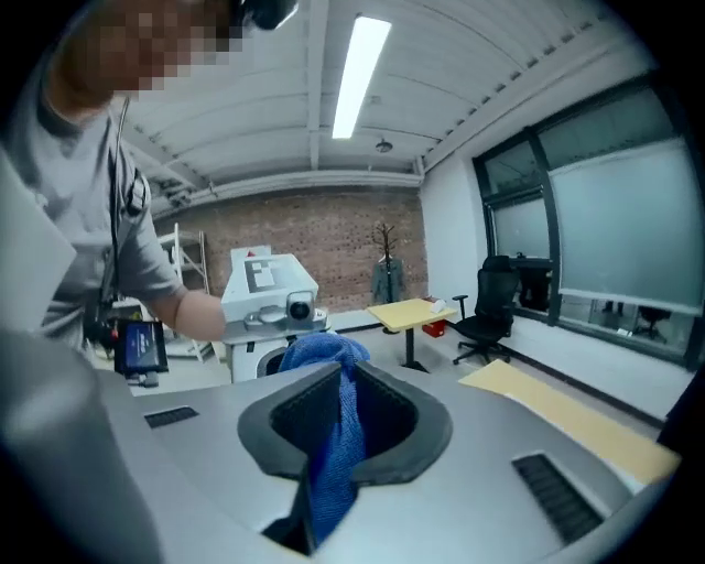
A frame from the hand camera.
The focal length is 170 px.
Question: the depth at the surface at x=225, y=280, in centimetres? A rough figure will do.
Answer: 245 centimetres, roughly.

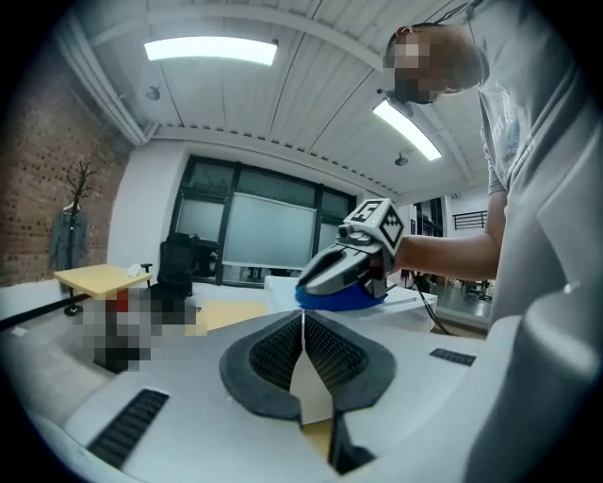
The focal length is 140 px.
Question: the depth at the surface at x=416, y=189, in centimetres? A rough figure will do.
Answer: 286 centimetres, roughly.

